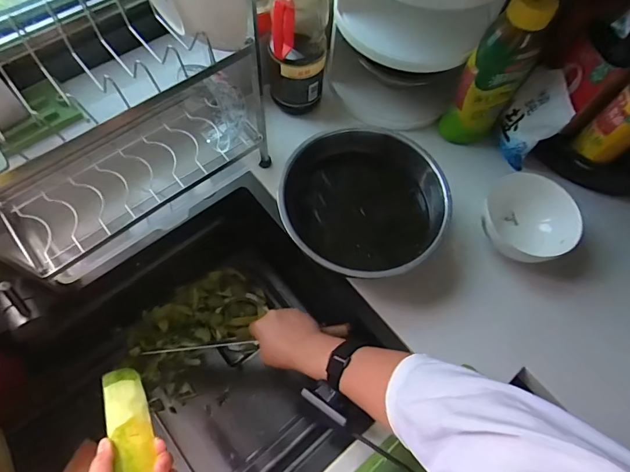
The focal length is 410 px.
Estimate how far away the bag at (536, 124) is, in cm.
61.3
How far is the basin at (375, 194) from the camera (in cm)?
55.7
